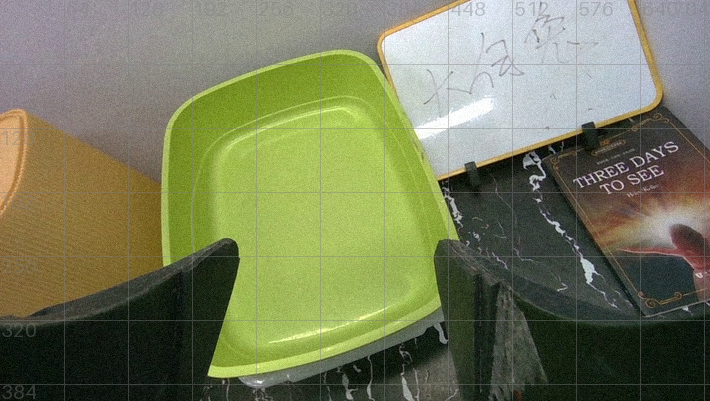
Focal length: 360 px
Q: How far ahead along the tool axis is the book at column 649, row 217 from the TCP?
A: ~15.1 cm
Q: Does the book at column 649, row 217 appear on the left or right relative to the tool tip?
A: right
